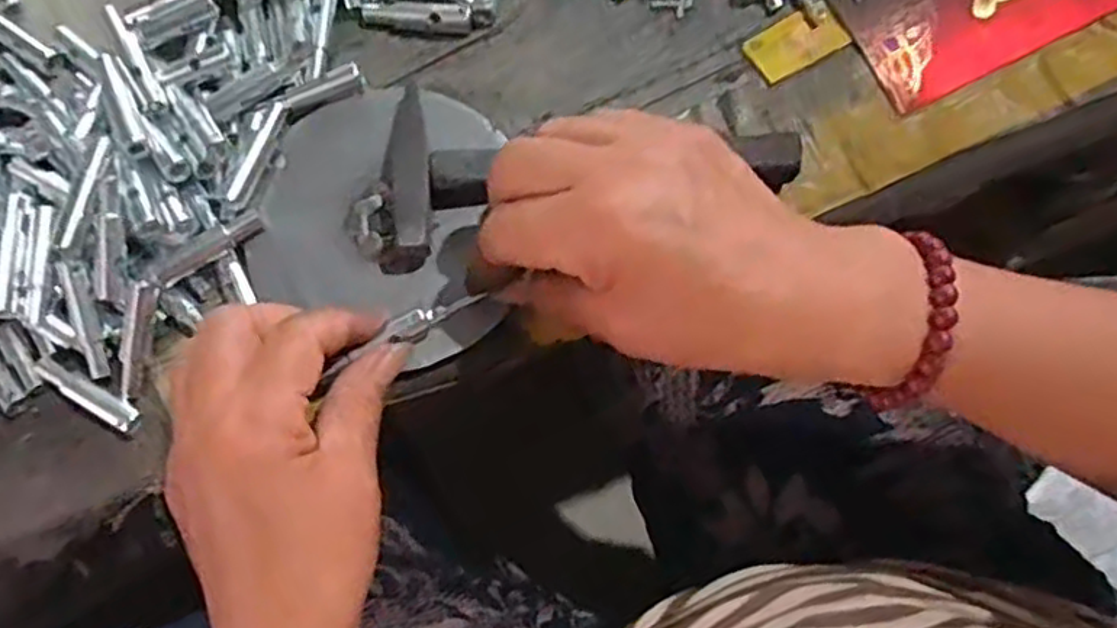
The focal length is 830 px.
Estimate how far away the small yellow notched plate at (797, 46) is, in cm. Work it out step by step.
Endpoints: (752, 67), (837, 19)
Real size ≈ 4.4 cm
Apparent size = sqrt((837 - 752)^2 + (67 - 19)^2) = 98 px
Distance = focal length * real size / apparent size = 830 * 4.4 / 98 = 37.3 cm
